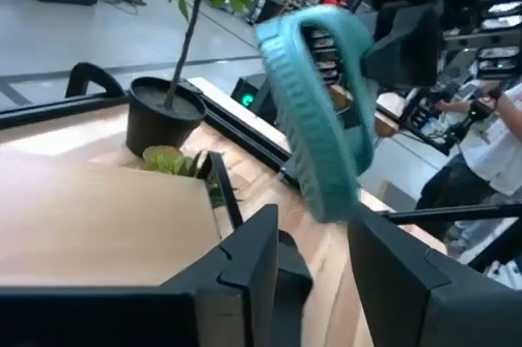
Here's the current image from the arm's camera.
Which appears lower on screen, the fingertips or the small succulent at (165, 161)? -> the fingertips
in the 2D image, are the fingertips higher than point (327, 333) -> yes
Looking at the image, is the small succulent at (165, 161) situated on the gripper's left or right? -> left
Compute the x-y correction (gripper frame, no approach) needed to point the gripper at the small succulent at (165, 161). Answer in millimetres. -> left 172 / down 91
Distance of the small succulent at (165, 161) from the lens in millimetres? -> 438
